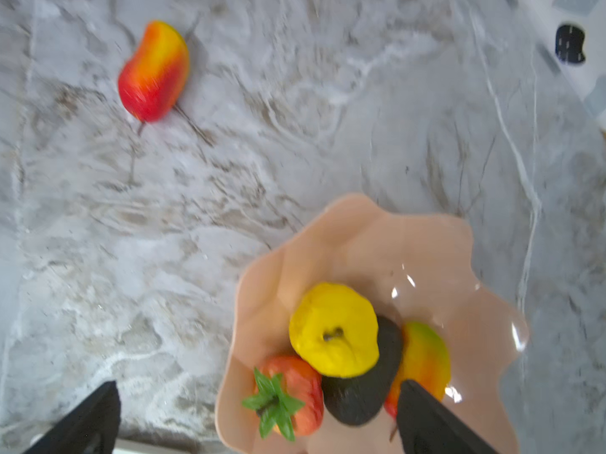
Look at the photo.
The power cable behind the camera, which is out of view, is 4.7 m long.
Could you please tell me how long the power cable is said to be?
The power cable is 4.7 m long.
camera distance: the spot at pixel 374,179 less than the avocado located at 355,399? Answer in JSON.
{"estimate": false}
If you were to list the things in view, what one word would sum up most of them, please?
Fruit
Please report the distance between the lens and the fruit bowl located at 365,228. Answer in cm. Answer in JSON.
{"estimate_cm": 25}
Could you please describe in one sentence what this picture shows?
A scalloped, peach-coloured bowl holding several fruit-like items sits on a grey marbled surface, with one more red and yellow item lying outside it.
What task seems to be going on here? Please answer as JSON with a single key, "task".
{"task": "moving fruit-like items into or out of a bowl"}
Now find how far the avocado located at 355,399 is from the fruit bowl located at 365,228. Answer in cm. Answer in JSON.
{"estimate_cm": 13}
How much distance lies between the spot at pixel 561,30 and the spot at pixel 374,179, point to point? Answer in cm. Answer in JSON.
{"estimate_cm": 30}
